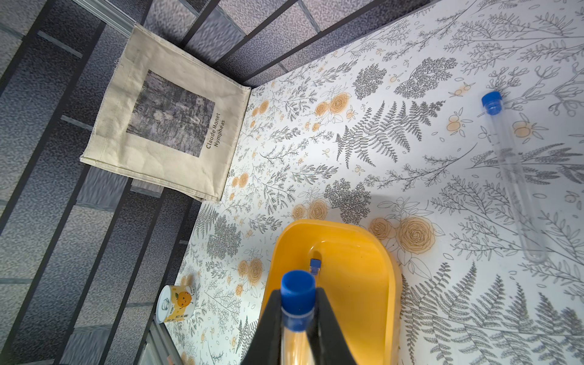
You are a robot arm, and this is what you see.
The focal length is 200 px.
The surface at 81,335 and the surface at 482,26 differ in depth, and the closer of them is the surface at 482,26.
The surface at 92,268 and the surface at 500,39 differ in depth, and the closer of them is the surface at 500,39.
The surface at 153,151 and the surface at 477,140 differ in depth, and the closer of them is the surface at 477,140.
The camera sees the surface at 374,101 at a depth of 33.2 centimeters.
